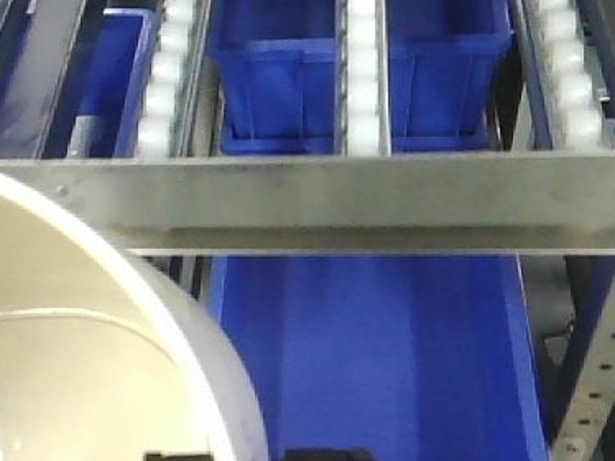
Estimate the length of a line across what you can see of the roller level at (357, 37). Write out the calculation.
Physical size ≈ 3.7 cm
Endpoints: (337, 37), (387, 37)
Size in pixels = 387 − 337 = 50 px
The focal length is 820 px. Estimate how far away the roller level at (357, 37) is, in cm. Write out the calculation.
Distance = focal length × physical size ÷ size in pixels = 820 × 3.7 ÷ 50 = 60.7 cm
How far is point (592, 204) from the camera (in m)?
0.494
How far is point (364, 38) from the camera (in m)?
0.605
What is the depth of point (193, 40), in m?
0.632
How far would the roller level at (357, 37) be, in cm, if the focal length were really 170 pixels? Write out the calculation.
Distance = focal length × physical size ÷ size in pixels = 170 × 3.7 ÷ 50 = 12.6 cm
